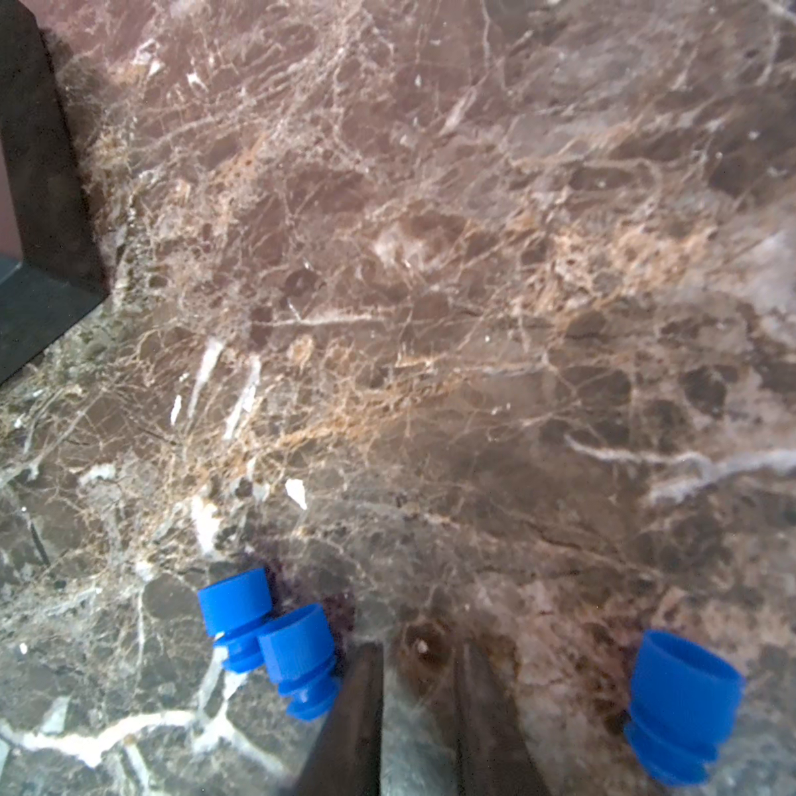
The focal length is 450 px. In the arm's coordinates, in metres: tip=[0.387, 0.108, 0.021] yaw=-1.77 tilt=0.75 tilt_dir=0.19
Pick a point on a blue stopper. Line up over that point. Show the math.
Blue stopper: at (686, 686)
Going straight down, the gripper lands at: (425, 653)
Error right in the picture: about 0.050 m
Error up in the picture: about 0.003 m
Picture right, in the arm's axes = (cos(yaw), sin(yaw)) = (cos(-1.77), sin(-1.77)) = (-0.198, -0.980)
Picture up, in the arm's axes = (-sin(yaw), cos(yaw)) = (0.980, -0.198)
Move = error right * picture right + error up * picture up = 0.050 * (-0.198, -0.980) + 0.003 * (0.980, -0.198) = (-0.007, -0.050) m
Goal = tip + move = (0.387, 0.108) + (-0.007, -0.050) = (0.380, 0.058) m
Length of the move = sqrt((-0.007)^2 + (-0.050)^2) = 0.050 m
Already lined up (within 0.02 m)? 0.050 >= 0.02, so no
